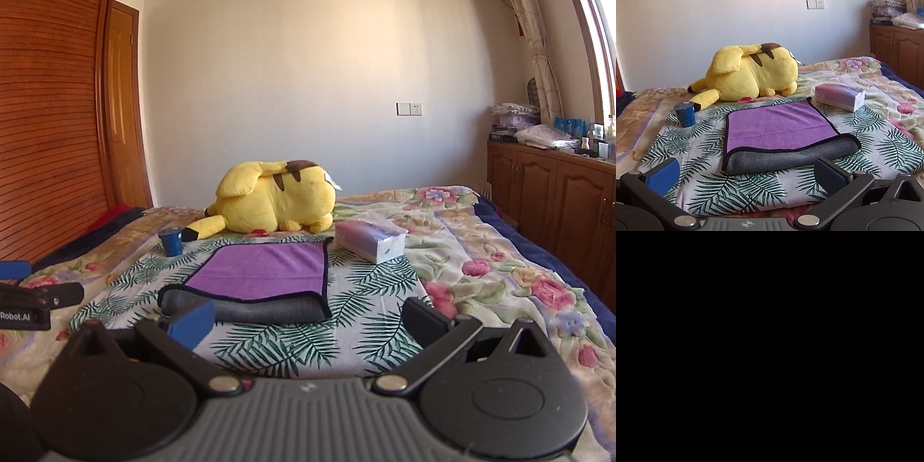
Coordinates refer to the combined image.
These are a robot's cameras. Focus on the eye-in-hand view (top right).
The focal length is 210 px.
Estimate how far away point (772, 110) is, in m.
0.66
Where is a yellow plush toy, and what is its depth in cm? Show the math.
Location: (749, 74)
Endpoints: (706, 75), (798, 69)
Apparent size = √((798 - 706)² + (75 - 69)²) = 92 px
Real size ≈ 37.6 cm
Depth = focal length · real size / apparent size = 210 · 37.6 / 92 = 85.8 cm
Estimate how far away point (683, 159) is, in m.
0.47
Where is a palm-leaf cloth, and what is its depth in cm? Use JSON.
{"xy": [701, 141], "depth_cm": 54.7}
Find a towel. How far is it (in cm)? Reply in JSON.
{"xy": [778, 130], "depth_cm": 54.5}
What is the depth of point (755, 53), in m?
0.84
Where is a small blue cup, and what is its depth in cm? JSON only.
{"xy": [684, 114], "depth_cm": 61.6}
